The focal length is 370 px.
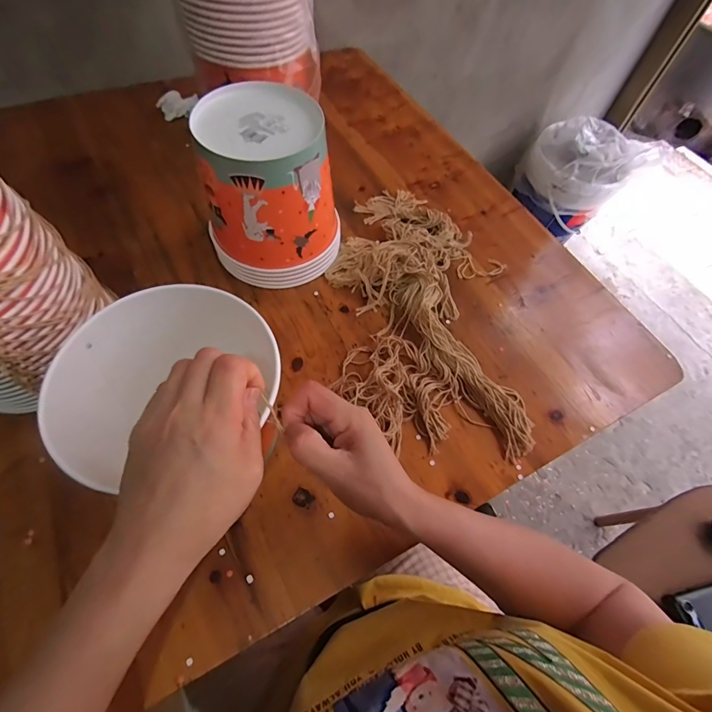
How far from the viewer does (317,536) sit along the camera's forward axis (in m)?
0.350

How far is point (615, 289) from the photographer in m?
1.388

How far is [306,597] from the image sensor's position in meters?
0.331

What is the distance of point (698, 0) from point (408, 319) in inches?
55.69

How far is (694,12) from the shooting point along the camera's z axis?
41.74 inches

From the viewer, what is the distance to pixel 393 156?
61.6cm

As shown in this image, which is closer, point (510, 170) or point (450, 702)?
point (450, 702)

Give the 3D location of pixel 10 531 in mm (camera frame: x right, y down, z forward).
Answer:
(-315, 160, 340)

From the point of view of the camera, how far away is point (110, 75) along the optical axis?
2.089 feet

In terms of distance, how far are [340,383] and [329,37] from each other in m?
0.748

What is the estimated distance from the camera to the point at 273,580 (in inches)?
13.20

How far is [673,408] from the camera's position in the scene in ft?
3.870

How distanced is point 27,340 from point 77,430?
12.1 centimetres

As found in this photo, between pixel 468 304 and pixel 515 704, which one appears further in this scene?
pixel 468 304

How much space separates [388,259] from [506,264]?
173 mm

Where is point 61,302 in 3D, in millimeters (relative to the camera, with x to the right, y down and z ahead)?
(-269, -49, 342)

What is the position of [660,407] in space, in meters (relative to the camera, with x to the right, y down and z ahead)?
(0.958, 0.162, 1.175)

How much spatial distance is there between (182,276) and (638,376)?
0.576 meters

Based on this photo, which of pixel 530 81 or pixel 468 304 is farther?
pixel 530 81

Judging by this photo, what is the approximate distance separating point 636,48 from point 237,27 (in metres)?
1.383

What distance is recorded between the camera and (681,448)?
1.108m

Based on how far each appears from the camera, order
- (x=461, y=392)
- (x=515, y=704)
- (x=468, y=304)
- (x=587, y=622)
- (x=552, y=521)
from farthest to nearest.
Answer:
1. (x=552, y=521)
2. (x=468, y=304)
3. (x=461, y=392)
4. (x=587, y=622)
5. (x=515, y=704)

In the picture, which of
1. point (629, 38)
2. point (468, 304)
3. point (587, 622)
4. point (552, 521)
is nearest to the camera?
point (587, 622)
